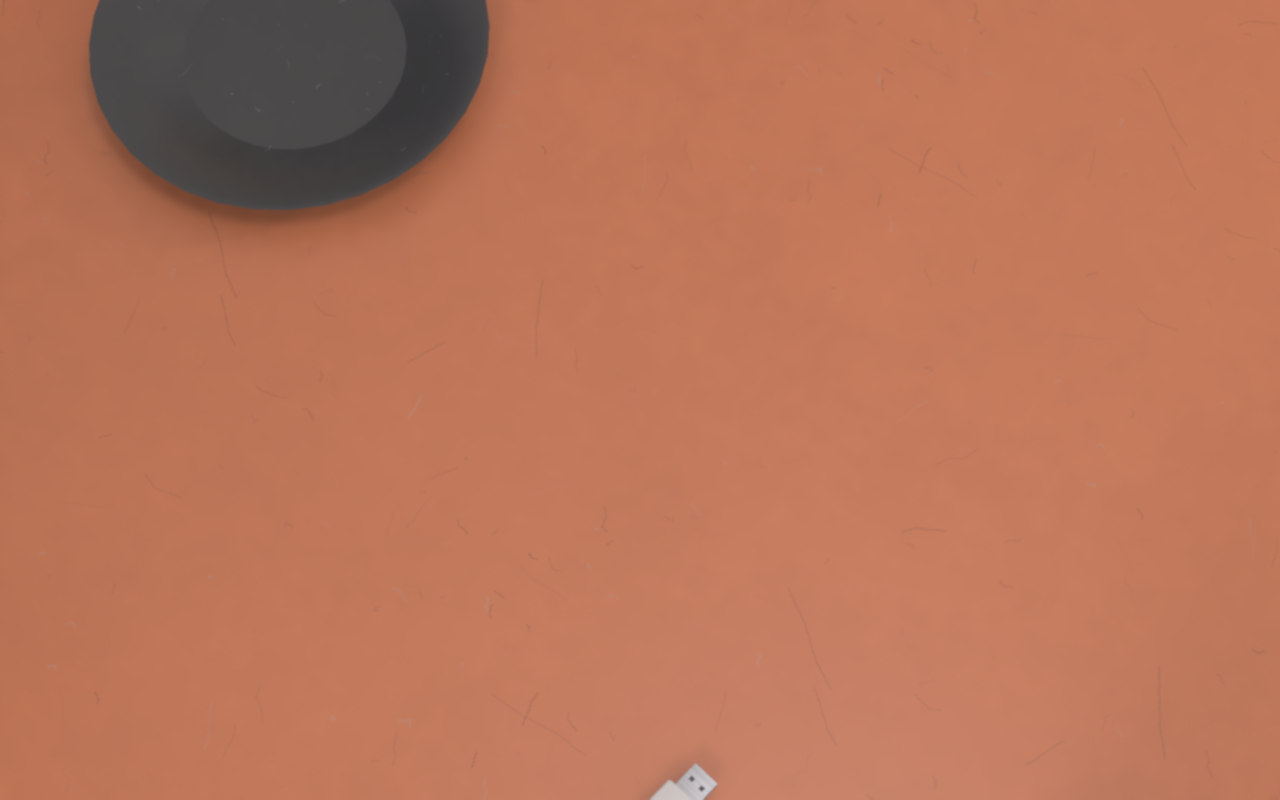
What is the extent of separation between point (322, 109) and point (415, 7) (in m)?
0.07

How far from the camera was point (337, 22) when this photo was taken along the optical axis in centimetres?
84.7

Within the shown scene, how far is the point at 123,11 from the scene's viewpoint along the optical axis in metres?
0.83

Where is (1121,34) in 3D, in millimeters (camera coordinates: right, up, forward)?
(224, 170, 856)

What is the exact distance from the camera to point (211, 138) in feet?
2.69

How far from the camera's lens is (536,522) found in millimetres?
758

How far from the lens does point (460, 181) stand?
0.82 meters

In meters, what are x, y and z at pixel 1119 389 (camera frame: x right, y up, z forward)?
(0.205, 0.004, 0.785)

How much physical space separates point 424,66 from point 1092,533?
35.9 cm

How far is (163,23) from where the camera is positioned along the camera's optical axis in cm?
84.0

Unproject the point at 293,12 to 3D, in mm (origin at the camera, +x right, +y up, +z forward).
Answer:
(-160, 179, 849)

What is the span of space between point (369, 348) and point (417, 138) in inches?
3.84

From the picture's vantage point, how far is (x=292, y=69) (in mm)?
837

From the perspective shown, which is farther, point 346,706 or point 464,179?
point 464,179

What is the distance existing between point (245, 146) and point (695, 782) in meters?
0.34

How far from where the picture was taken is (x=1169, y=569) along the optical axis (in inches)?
29.69

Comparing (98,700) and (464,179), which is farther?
(464,179)

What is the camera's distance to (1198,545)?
0.76m

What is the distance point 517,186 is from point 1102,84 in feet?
0.90

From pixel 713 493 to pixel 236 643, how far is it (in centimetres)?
20.3
